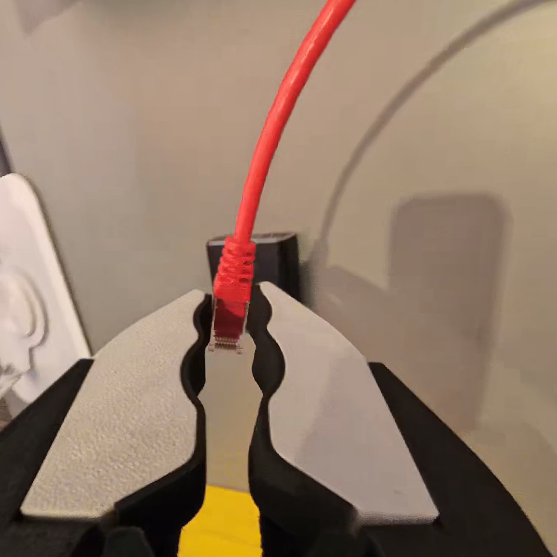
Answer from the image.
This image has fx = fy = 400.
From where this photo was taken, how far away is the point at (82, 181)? About 30.3cm.
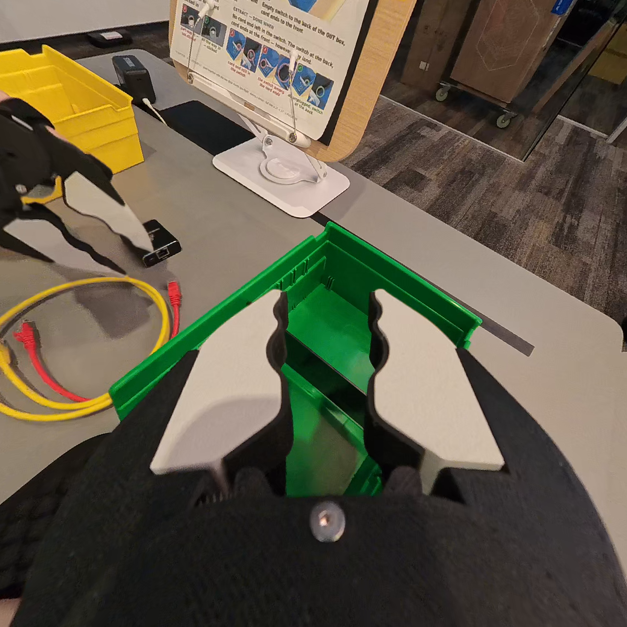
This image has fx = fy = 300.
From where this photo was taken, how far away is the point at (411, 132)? About 225.6cm.
